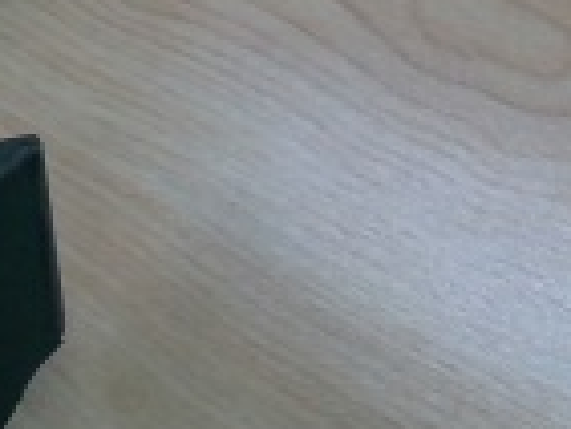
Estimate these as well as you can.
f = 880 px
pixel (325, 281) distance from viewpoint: 11.1 cm
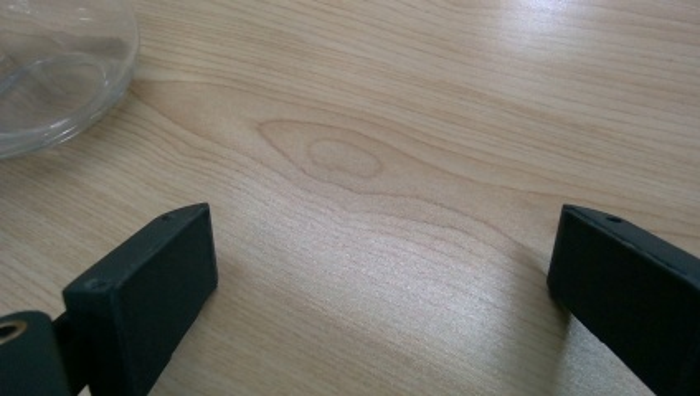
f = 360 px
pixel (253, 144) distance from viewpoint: 12.0 cm
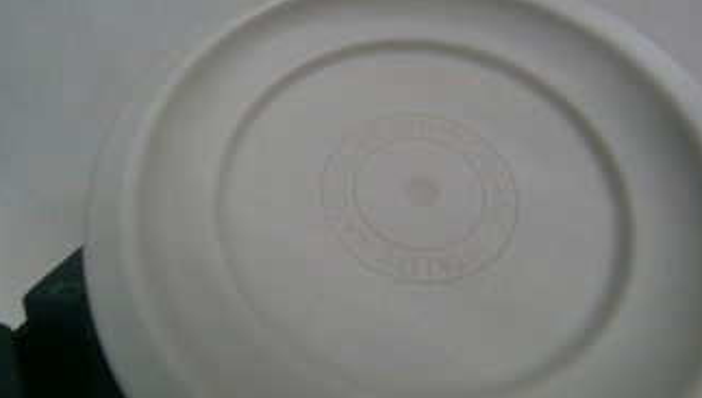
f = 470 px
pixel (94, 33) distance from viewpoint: 10.8 cm
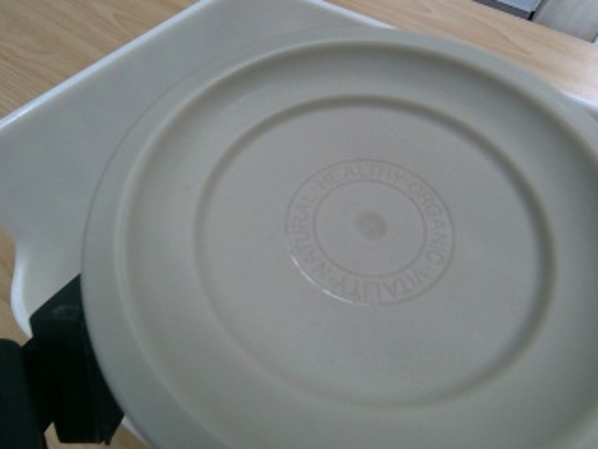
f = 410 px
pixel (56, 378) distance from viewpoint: 6.3 cm
